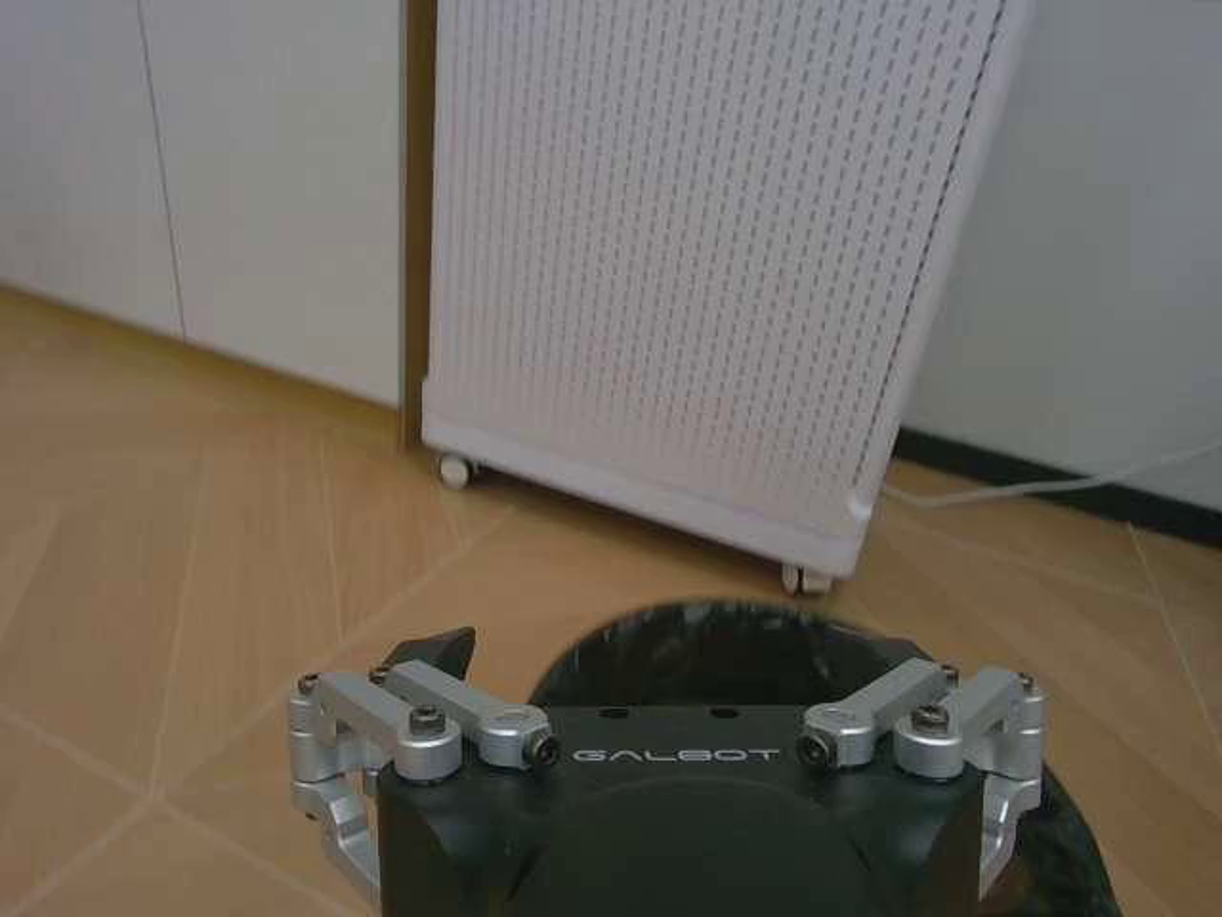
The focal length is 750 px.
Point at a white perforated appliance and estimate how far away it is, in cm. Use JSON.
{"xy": [701, 199], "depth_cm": 72.5}
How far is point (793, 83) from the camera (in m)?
0.656
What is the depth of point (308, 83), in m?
0.874
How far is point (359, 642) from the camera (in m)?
0.711
